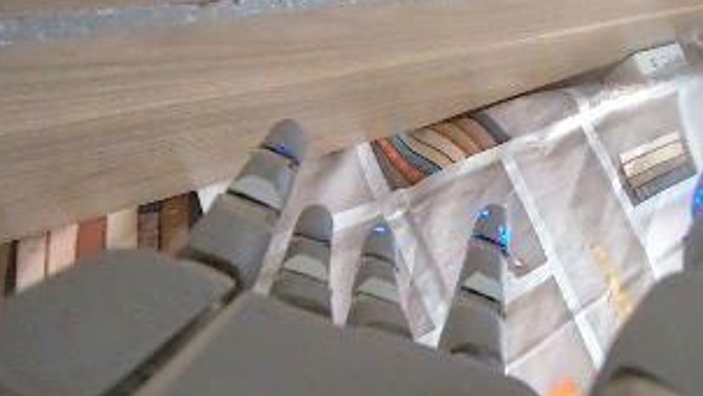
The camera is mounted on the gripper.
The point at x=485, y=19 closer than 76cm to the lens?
yes
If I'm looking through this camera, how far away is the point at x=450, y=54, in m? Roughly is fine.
0.48
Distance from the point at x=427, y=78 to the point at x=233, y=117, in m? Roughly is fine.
0.19
